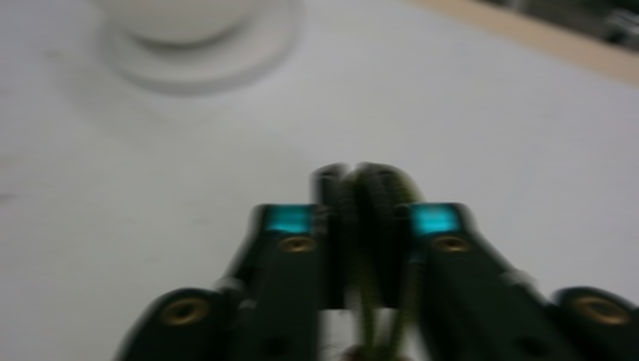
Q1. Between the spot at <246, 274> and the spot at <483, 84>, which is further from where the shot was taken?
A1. The spot at <483, 84>.

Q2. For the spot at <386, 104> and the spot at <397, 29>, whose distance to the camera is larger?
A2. The spot at <397, 29>.

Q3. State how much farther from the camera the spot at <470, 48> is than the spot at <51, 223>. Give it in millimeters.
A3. 86 mm.

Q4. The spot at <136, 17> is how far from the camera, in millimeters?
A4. 212 mm.

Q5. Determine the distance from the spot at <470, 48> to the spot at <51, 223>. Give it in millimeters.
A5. 330 mm.

